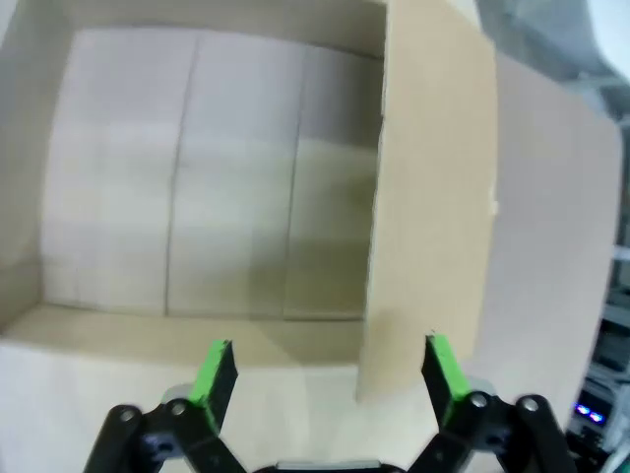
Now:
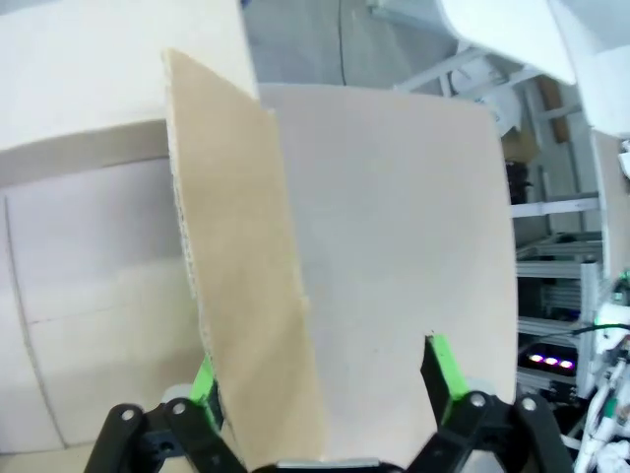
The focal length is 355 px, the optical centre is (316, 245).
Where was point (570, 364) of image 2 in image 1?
[600, 417]
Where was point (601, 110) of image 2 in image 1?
out of view
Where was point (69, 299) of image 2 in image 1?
[234, 153]
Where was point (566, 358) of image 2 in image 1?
[597, 411]
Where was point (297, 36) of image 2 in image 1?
hidden
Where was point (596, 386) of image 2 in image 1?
[619, 445]
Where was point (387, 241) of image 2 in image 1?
[526, 206]
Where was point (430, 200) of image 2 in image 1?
[564, 184]
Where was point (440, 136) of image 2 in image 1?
[580, 132]
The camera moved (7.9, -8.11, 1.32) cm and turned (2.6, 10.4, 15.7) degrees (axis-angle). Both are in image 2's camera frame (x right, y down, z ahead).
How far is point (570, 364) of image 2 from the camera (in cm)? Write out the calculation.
In image 1: (600, 417)
Lens distortion: too large to triangulate
Depth by eye ≈ 156.5 cm
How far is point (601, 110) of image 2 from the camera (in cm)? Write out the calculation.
In image 1: out of view, so can't triangulate
Depth by eye ≈ 98.5 cm
